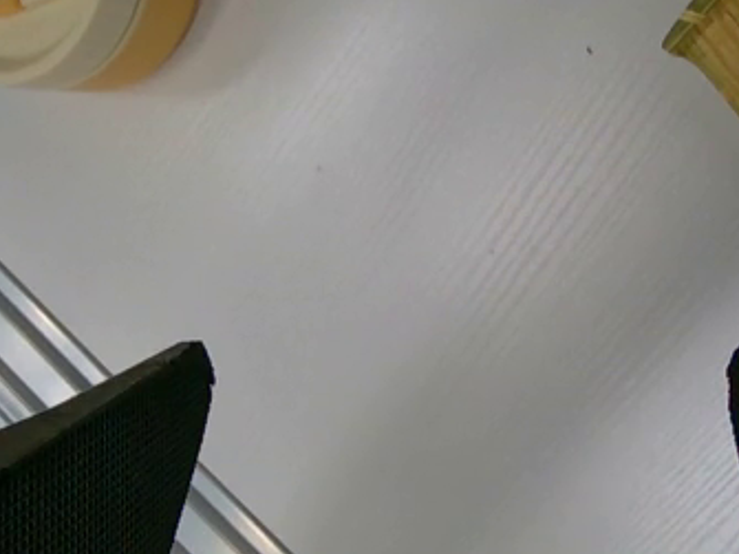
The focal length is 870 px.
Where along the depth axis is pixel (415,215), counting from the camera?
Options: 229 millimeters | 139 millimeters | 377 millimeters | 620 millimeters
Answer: 377 millimeters
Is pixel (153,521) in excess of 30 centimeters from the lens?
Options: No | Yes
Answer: No
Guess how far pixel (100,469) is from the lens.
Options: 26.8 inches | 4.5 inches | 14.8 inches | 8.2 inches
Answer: 4.5 inches
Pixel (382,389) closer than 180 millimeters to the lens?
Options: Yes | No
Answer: No
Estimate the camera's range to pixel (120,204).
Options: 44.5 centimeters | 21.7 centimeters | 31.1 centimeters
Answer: 44.5 centimeters
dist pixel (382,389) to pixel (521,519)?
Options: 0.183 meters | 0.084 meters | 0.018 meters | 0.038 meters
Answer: 0.084 meters
